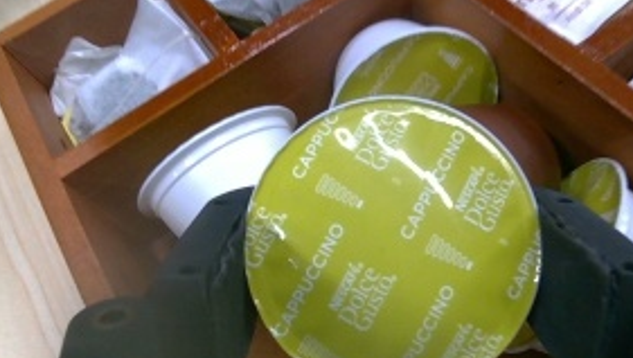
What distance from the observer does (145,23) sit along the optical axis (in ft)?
0.537

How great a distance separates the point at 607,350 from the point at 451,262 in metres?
0.026

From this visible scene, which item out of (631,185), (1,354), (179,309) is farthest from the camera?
(1,354)

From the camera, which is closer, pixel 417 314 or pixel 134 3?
pixel 417 314

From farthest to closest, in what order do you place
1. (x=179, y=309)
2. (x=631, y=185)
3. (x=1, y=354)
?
(x=1, y=354) > (x=631, y=185) > (x=179, y=309)

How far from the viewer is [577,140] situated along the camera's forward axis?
127 millimetres

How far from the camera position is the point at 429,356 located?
80 mm

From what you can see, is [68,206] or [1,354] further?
[1,354]

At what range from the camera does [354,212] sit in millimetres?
83

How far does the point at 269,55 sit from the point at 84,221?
68mm

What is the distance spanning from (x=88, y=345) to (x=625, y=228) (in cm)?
9.8

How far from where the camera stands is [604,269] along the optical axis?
0.067 metres

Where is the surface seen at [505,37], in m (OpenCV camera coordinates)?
(0.052, -0.039, 0.132)

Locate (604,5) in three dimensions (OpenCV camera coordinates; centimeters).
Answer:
(8.6, -5.1, 14.1)

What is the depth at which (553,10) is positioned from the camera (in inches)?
5.83

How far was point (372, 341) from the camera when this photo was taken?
81 mm

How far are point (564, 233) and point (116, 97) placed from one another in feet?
0.465

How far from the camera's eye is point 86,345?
0.202 ft

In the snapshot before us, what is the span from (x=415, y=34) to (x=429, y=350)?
0.085 m

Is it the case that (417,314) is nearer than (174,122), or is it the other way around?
(417,314)

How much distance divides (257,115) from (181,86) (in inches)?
0.96

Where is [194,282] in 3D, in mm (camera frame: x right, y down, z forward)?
(-17, 15, 70)

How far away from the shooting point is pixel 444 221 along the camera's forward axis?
81 mm
